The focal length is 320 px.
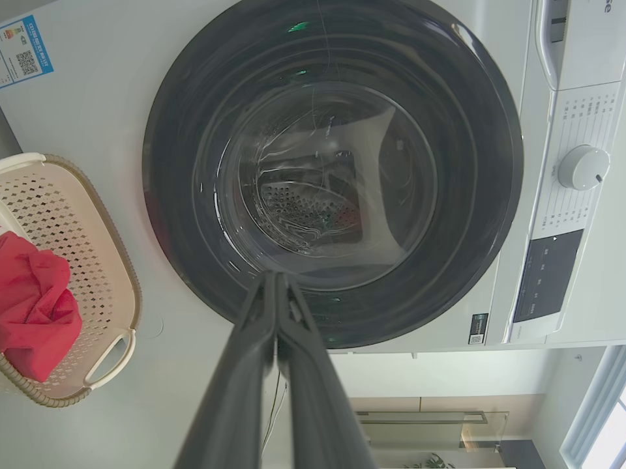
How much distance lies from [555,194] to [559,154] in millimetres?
45

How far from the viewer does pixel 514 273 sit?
417mm

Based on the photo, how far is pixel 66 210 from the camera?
0.333m

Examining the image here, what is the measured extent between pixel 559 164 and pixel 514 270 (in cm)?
13.4

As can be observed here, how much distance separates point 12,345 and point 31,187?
0.160 meters

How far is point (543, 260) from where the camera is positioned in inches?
16.17

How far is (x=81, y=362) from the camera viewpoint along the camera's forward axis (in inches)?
13.98

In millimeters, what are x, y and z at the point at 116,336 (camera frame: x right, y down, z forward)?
(-251, 132, 387)

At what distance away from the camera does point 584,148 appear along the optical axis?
0.344 m

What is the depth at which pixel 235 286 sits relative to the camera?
0.438 m

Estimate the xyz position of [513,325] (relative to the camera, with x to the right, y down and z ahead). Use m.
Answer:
(0.269, 0.123, 0.458)

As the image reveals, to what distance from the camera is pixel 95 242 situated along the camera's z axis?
36.4cm

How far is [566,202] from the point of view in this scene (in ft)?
1.228

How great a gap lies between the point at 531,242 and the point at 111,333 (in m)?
0.527

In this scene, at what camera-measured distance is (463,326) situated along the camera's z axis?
17.80 inches

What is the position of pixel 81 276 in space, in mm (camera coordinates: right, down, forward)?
(-292, 54, 376)
